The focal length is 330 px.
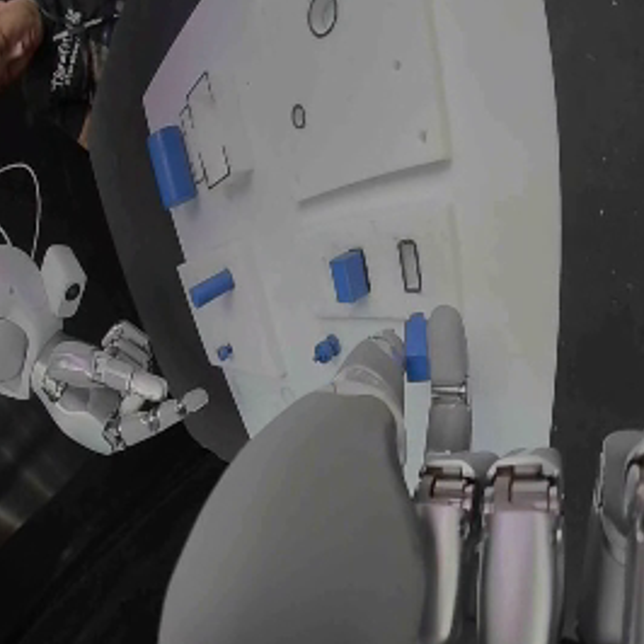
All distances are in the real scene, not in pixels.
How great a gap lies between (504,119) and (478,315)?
84mm

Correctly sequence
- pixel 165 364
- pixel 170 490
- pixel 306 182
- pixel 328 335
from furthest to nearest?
pixel 170 490, pixel 165 364, pixel 328 335, pixel 306 182

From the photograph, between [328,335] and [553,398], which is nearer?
[553,398]

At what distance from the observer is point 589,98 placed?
10.4 centimetres

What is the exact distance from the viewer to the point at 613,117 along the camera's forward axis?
99mm

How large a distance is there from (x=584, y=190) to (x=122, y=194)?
60.8 centimetres

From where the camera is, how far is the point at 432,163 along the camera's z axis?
0.161 meters

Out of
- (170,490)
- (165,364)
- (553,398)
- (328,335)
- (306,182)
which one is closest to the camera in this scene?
(553,398)

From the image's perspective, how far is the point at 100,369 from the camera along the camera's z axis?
0.266 metres

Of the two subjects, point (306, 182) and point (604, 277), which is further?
point (306, 182)

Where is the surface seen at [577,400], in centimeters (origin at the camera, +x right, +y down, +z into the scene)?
(13.9, 2.8, 14.2)

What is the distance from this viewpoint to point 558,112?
11.5 cm

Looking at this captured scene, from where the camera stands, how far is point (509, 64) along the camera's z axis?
0.121m

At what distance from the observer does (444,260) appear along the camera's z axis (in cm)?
16.6

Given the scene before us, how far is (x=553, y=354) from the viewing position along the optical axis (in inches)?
5.66

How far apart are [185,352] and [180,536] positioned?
595 mm

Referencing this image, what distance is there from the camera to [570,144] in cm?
11.6

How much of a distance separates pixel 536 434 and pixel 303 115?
21.0 cm

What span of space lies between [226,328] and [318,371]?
0.374 feet

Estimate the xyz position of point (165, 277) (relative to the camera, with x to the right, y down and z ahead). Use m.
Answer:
(-0.228, -0.060, 0.468)

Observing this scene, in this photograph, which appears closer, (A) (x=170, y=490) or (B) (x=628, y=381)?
(B) (x=628, y=381)

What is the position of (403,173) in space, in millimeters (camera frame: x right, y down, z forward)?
(42, -67, 175)

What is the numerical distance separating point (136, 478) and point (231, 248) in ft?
3.815
